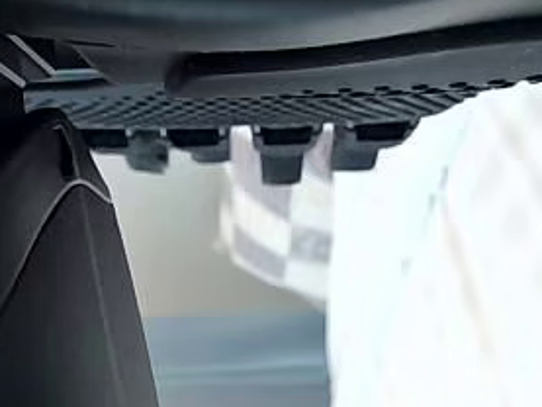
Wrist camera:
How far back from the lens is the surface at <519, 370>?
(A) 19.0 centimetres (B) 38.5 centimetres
(B) 38.5 centimetres
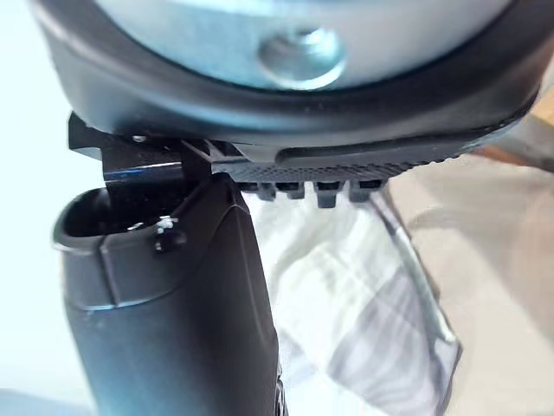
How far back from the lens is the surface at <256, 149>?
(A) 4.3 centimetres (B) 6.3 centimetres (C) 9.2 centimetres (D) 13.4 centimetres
(B) 6.3 centimetres
